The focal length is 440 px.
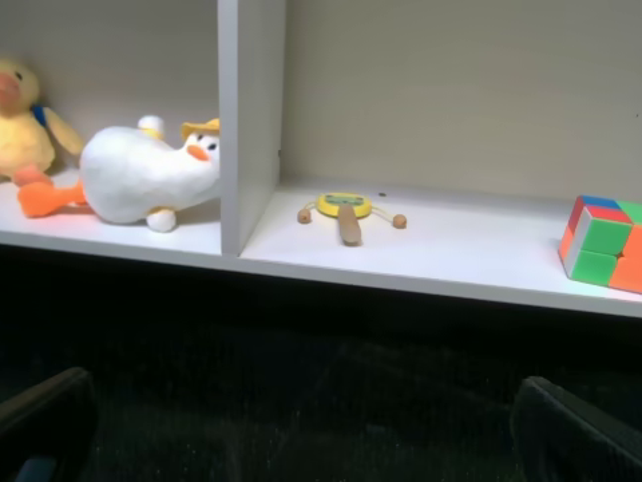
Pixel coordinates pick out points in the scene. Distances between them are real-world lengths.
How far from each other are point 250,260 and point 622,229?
0.255 m

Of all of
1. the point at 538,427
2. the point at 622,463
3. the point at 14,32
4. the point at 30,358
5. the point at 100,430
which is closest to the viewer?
the point at 622,463

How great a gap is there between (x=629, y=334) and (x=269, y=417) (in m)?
0.363

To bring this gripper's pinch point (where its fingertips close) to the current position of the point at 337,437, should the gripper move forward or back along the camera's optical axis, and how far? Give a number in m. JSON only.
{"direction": "forward", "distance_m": 0.199}

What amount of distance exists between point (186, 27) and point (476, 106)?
294 millimetres

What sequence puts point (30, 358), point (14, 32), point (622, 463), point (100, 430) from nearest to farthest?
point (622, 463) < point (100, 430) < point (30, 358) < point (14, 32)

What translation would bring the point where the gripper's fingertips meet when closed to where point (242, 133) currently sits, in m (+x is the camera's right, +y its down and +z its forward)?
(-0.048, -0.102, 0.189)

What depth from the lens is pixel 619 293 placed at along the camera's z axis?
316mm

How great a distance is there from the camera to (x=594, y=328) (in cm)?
44.0

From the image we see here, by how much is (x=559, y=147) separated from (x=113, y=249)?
16.99 inches

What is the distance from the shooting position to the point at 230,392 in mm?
328

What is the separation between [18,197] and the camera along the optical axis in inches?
13.55

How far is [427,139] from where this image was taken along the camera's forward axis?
462mm

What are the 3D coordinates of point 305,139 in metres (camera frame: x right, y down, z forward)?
(-0.017, -0.108, 0.472)

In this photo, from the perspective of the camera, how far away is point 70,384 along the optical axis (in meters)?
0.085

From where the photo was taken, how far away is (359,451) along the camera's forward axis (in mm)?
288

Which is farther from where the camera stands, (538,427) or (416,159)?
(416,159)

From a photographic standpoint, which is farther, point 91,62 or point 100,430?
point 91,62

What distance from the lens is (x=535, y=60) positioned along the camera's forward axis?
0.426 m

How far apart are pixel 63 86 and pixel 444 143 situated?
0.398 meters

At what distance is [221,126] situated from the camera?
0.272 m

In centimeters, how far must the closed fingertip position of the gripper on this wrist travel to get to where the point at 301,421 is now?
23.0

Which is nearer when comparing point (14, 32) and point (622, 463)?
point (622, 463)

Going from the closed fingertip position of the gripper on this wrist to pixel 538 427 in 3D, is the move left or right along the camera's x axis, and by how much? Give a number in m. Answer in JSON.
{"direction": "right", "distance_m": 0.047}

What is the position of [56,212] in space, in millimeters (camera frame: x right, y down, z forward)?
(-216, -23, 349)

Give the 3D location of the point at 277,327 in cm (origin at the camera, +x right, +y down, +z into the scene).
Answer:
(-4.1, 8.0, 40.5)

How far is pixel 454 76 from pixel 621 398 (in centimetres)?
31.7
